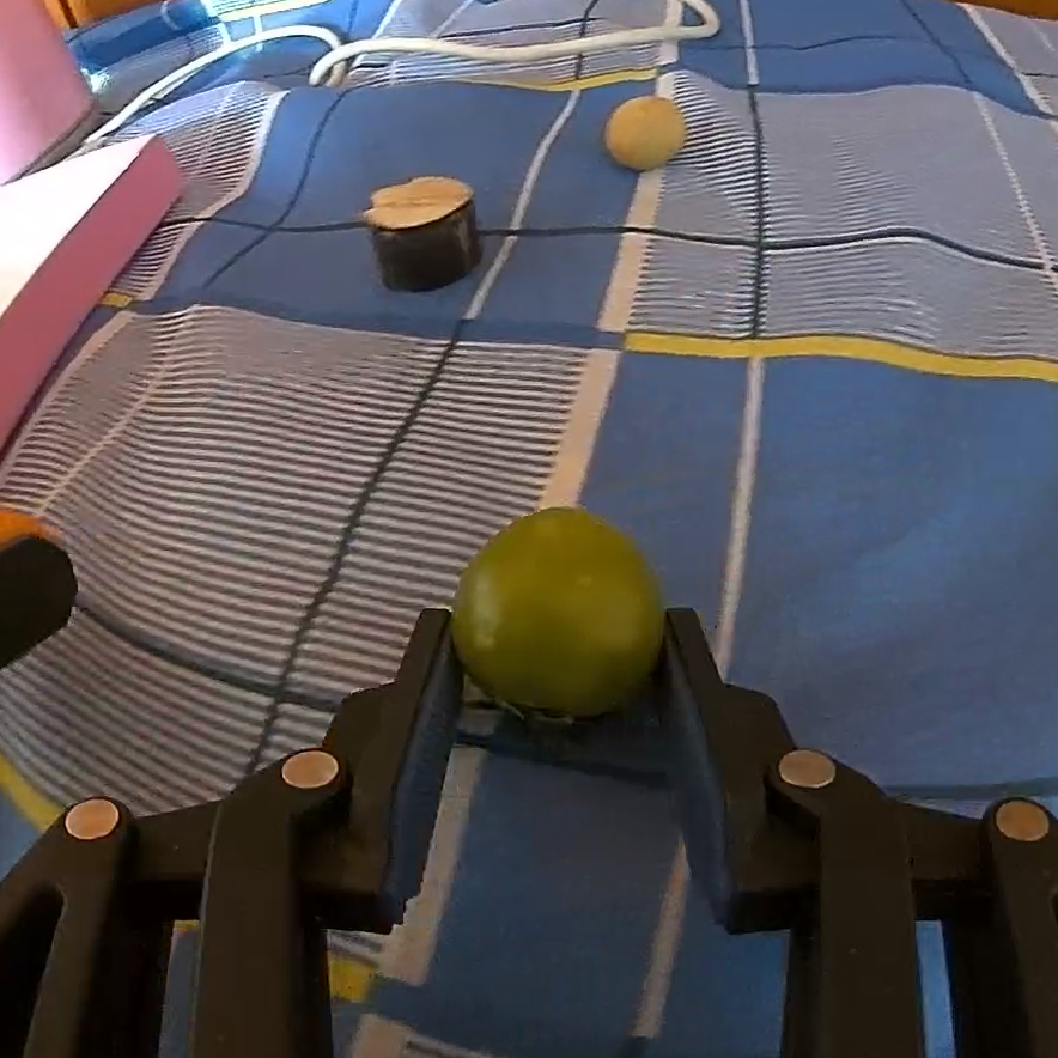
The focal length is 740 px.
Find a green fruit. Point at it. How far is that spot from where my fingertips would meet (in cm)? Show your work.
Where the fingertips would meet: at (561, 633), depth ≈ 12.9 cm
Green fruit: at (560, 603), depth ≈ 10.2 cm
Forward = object depth − fingertip depth = 10.2 − 12.9 = -2.7 cm
Right of the fingertips ≈ 0.0 cm
Down from the fingertips ≈ -1.2 cm
Total distance = √(forward² + right² + down²) = √((-2.7)² + 0.0² + (-1.2)²) = 3.0 cm
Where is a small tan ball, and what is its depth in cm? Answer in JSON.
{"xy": [646, 128], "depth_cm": 23.2}
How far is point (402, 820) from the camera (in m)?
0.076
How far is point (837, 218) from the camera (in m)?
0.206
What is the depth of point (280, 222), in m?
0.249
